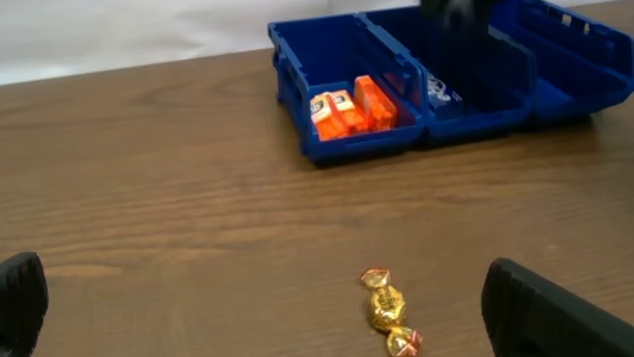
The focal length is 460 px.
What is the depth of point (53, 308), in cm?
29.4
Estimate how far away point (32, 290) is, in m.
0.10
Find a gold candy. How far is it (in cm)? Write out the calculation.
Position in the image: (386, 310)
Edges: (371, 323), (405, 307)
Apparent span = sqrt((405 - 371)**2 + (323 - 307)**2) = 38 px
Physical span ~ 2.2 cm
Depth = focal length * physical span / apparent span = 460 * 2.2 / 38 = 26.6 cm
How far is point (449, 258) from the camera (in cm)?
30.6
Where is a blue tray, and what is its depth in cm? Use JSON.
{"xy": [518, 76], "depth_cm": 39.3}
